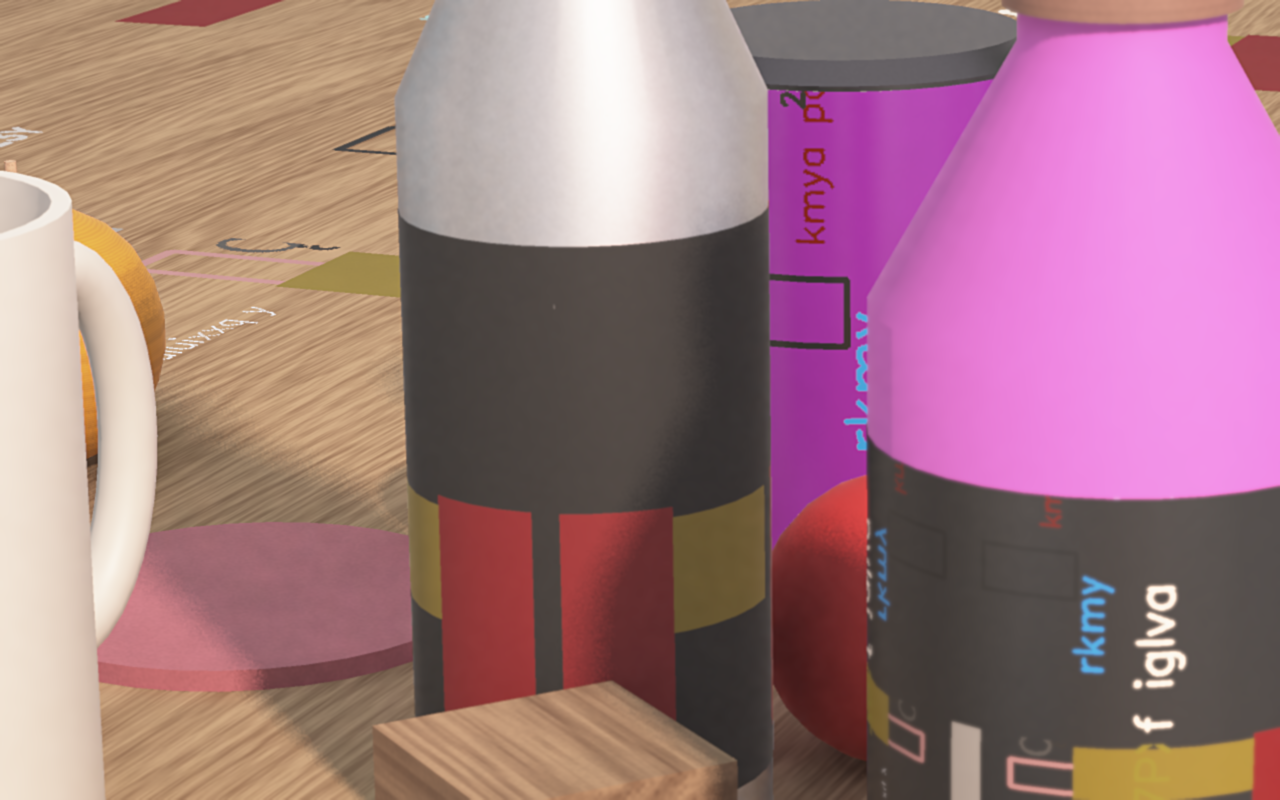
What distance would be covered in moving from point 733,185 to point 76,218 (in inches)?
11.10

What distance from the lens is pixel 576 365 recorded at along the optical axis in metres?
0.584

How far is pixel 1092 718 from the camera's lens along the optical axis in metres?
0.476

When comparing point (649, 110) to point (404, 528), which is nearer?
point (649, 110)

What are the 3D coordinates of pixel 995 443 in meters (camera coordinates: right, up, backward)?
(0.043, -0.005, -0.472)

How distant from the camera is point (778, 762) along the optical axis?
66.7 centimetres

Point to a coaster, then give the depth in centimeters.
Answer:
(262, 608), 74.0 centimeters

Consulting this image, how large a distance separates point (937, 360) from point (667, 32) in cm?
12.1

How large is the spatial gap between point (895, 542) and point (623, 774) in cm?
8.0

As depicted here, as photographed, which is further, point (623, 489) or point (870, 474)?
point (623, 489)

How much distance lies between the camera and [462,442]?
1.950 feet

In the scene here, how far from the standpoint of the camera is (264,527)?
79.0 centimetres

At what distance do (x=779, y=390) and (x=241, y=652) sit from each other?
0.110 meters

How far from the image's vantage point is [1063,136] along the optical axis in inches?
18.63

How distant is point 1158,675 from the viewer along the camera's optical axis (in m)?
0.474

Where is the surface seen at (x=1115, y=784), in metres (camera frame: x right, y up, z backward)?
(0.058, -0.047, -0.478)

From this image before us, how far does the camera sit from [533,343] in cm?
58.4

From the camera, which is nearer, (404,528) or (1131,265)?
(1131,265)
